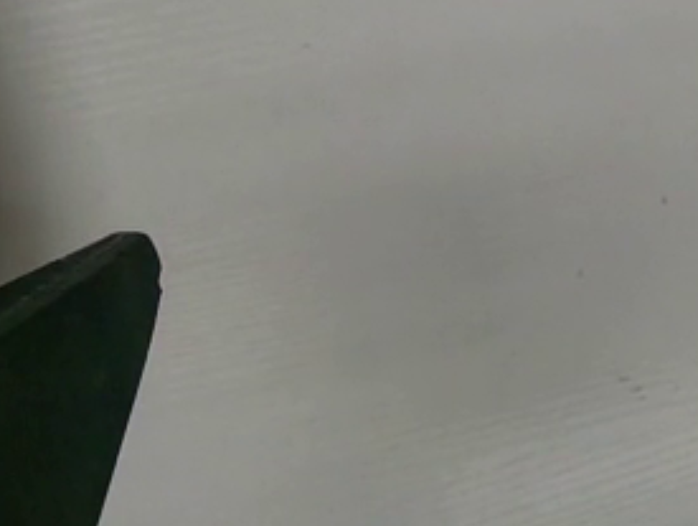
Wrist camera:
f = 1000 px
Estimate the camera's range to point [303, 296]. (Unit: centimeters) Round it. around 33cm
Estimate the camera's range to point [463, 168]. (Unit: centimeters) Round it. around 32cm
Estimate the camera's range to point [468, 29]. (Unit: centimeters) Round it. around 30cm
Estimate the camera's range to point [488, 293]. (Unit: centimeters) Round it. around 34cm
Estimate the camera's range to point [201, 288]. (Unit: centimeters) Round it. around 32cm
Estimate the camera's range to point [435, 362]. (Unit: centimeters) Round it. around 34cm
